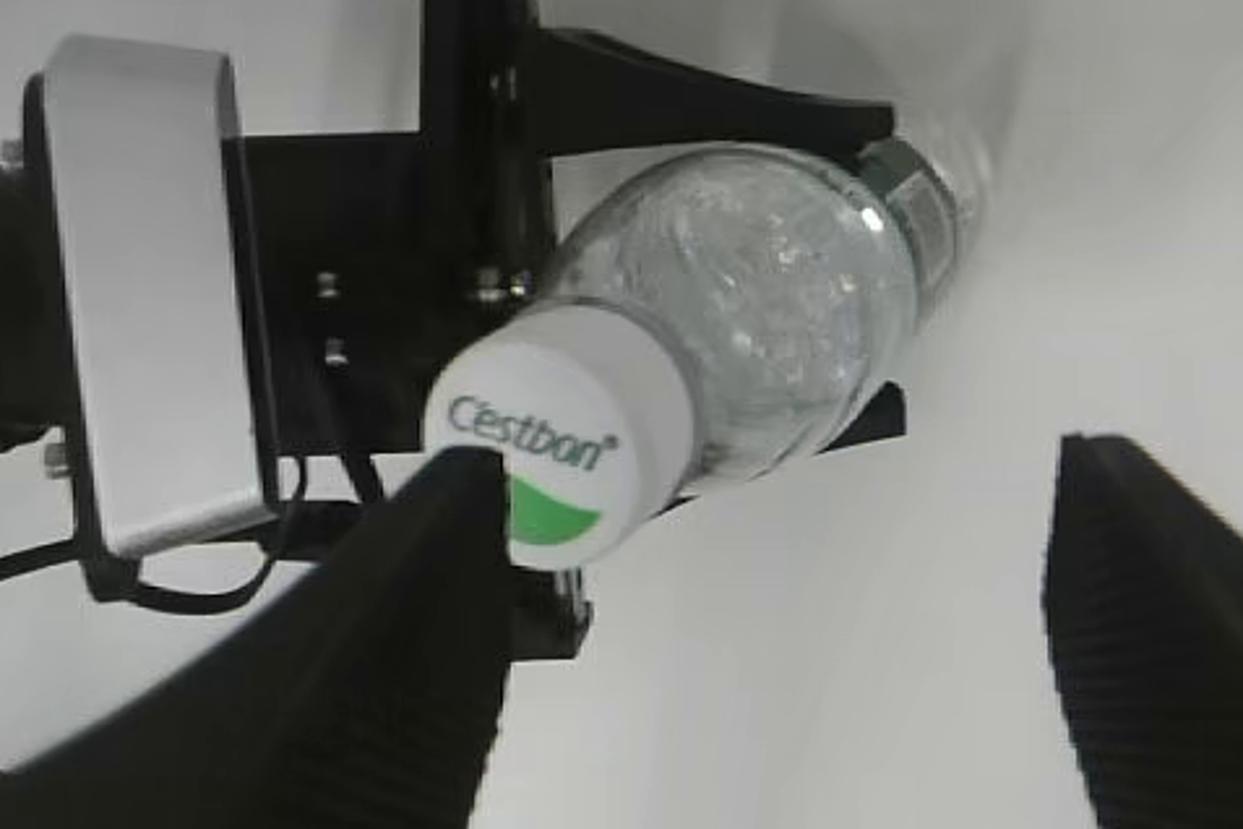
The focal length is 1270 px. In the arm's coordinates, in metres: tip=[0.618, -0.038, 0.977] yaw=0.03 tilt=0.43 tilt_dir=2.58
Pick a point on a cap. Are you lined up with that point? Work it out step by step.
Cap: pixel (558, 426)
Spot straight below the gripper: (1079, 208)
Offset right in the image ≈ -0.044 m
Offset up in the image ≈ -0.005 m
Image right, in the arm's axes = (cos(yaw), sin(yaw)) = (cos(0.03), sin(0.03)) = (1.000, 0.030)
Image up, in the arm's axes = (-sin(yaw), cos(yaw)) = (-0.030, 1.000)
Move = offset right · image right + offset up · image up = -0.044 · (1.000, 0.030) + (-0.005) · (-0.030, 1.000) = (-0.044, -0.006) m
Target = tip + move = (0.618, -0.038) + (-0.044, -0.006) = (0.574, -0.044) m
Distance to move = √((-0.044)² + (-0.006)²) = 0.044 m
Lined up (within 0.02 m)? 0.044 ≥ 0.02, so no
